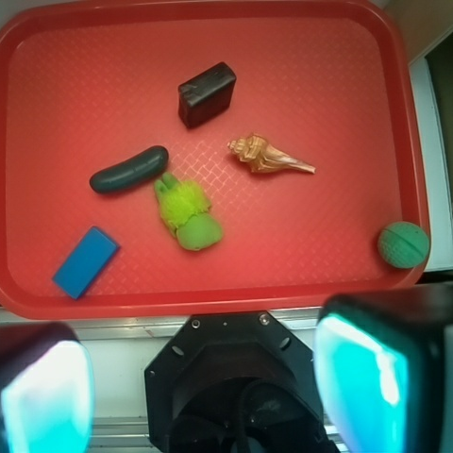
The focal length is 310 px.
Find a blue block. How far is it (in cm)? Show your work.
Pixel: (96, 247)
Edges: (64, 290), (107, 235)
Span in the image = √((107 − 64)² + (290 − 235)²) = 70 px
Actual span ≈ 6.4 cm
Distance from the camera = focal length × actual span ÷ span in the image = 310 × 6.4 ÷ 70 = 28.3 cm
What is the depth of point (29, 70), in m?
0.309
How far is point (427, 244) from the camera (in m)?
0.277
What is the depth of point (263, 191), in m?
0.308
